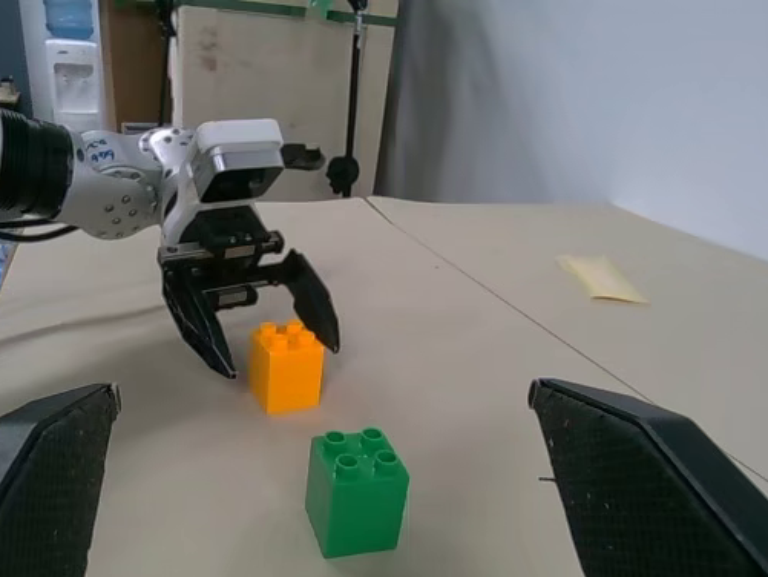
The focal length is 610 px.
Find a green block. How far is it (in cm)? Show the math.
Location: (357, 476)
Opposite edges: (352, 434), (362, 550)
Span in pixels = √((362 - 352)² + (550 - 434)²) = 116 px
Physical span ≈ 4.6 cm
Distance = focal length × physical span / span in pixels = 610 × 4.6 / 116 = 24.2 cm
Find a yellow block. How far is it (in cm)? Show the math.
Location: (285, 353)
Opposite edges: (285, 326), (285, 412)
Span in pixels = 412 - 326 = 86 px
Physical span ≈ 4.7 cm
Distance = focal length × physical span / span in pixels = 610 × 4.7 / 86 = 33.3 cm
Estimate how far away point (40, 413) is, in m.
0.081
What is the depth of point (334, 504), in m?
0.228
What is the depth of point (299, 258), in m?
0.381
